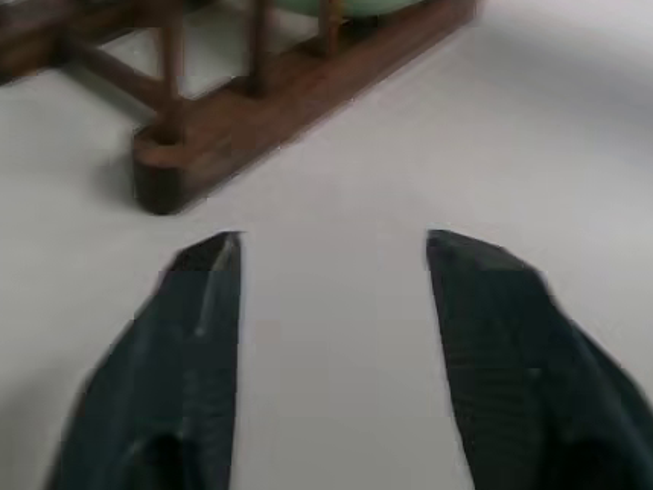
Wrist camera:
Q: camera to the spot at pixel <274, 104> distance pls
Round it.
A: around 8 inches
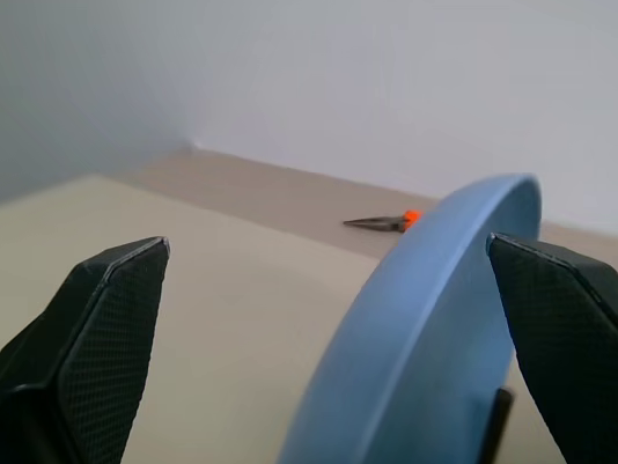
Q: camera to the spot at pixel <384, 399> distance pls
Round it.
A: around 3 inches
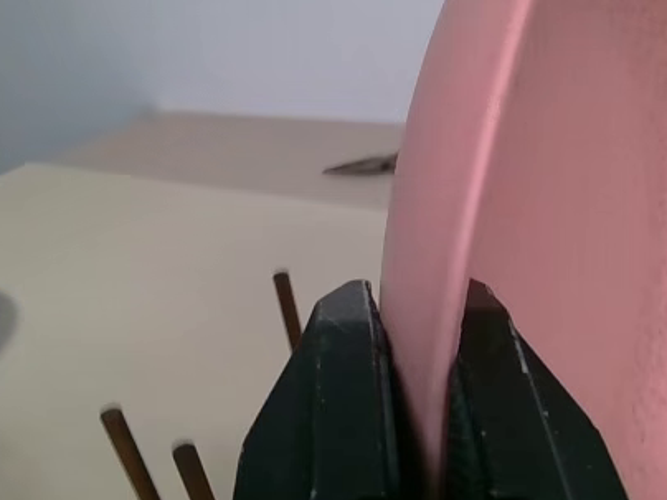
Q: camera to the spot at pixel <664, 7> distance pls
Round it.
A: around 6 inches
